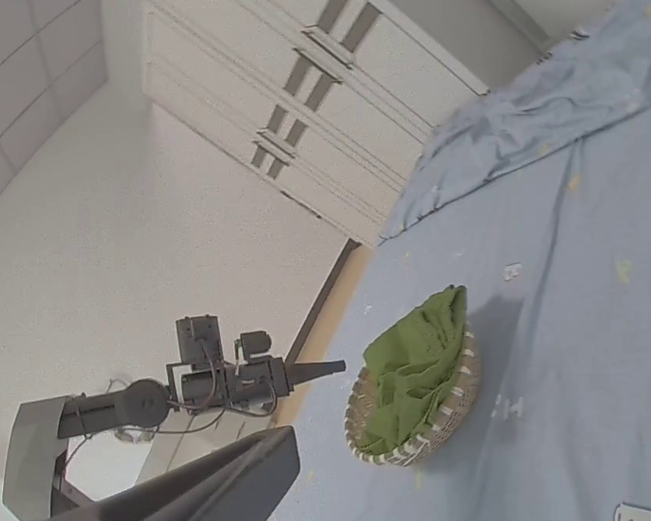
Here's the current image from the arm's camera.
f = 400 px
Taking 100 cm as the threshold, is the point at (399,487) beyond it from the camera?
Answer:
no
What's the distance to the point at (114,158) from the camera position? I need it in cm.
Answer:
351.9 cm
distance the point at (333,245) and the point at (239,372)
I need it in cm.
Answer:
349.7 cm
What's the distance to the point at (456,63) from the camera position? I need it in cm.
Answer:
124.5 cm
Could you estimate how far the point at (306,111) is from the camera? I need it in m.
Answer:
1.885 m
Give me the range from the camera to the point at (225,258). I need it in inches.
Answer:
143.9 in
